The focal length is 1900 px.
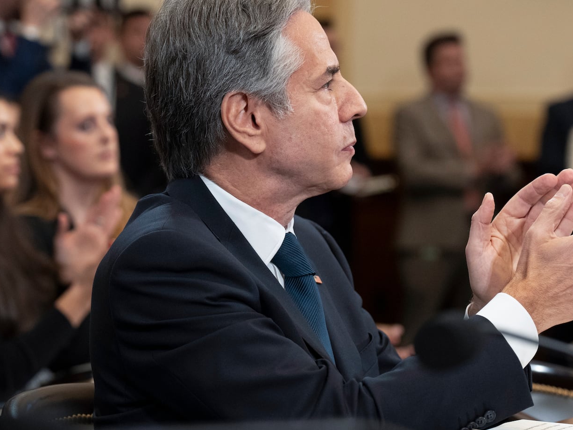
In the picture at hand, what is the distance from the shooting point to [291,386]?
2360 mm

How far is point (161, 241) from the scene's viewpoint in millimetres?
2503

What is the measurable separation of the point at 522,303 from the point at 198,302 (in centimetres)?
45

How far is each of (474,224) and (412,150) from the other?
695 centimetres

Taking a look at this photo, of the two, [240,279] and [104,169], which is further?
[104,169]

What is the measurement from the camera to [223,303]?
2.44 metres

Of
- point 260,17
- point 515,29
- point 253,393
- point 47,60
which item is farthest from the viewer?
point 515,29

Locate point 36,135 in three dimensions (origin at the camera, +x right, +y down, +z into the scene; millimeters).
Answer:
(-823, -262, 6259)

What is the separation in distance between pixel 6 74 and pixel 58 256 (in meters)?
2.73

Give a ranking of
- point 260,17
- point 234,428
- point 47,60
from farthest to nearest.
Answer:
1. point 47,60
2. point 260,17
3. point 234,428

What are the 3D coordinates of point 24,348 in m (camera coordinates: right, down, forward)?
(-0.66, 0.34, 4.83)

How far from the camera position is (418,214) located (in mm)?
9768

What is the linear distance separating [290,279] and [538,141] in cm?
848

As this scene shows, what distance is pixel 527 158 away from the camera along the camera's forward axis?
1143cm

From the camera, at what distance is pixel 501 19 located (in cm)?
1182

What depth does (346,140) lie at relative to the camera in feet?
9.63

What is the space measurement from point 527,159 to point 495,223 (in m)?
8.54

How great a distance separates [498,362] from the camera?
244 cm

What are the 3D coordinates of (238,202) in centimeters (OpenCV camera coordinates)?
(-7, -2, 284)

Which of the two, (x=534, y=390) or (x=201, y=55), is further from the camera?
(x=534, y=390)

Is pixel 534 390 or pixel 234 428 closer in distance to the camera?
pixel 234 428

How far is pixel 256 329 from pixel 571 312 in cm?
46

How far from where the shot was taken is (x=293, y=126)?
2.85m
